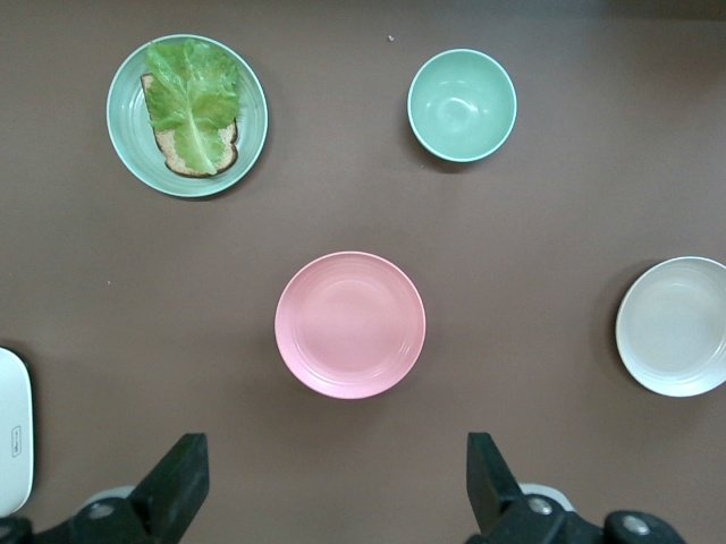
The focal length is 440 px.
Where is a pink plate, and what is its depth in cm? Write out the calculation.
Pixel: (351, 324)
Endpoints: (275, 325), (425, 325)
Apparent size = 425 - 275 = 150 px
True size: about 19.9 cm
Depth = focal length * true size / apparent size = 440 * 19.9 / 150 = 58.4 cm
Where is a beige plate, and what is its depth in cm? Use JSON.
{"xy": [675, 326], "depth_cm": 60.8}
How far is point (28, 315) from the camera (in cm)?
58.4
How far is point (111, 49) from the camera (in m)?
0.559
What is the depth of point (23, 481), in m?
0.583
